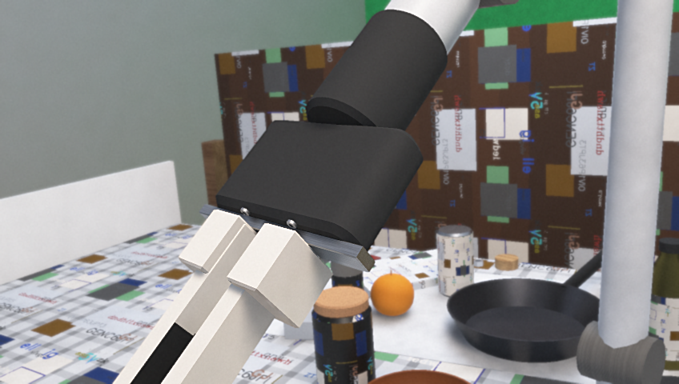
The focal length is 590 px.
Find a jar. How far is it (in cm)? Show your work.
Pixel: (343, 337)
Endpoints: (313, 337), (373, 333)
Span in pixels = √((373 - 313)² + (337 - 333)²) = 60 px
Actual span ≈ 7.4 cm
Depth = focal length · actual span / span in pixels = 590 · 7.4 / 60 = 72.8 cm
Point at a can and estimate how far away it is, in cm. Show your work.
Pixel: (455, 258)
Endpoints: (437, 261), (473, 260)
Span in pixels = √((473 - 437)² + (261 - 260)²) = 36 px
Actual span ≈ 6.4 cm
Depth = focal length · actual span / span in pixels = 590 · 6.4 / 36 = 104.9 cm
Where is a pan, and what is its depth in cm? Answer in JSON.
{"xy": [527, 315], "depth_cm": 98.2}
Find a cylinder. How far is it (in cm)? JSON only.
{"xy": [506, 262], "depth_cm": 119.8}
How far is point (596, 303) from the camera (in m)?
0.928
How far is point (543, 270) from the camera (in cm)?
119.0
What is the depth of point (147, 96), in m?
4.003
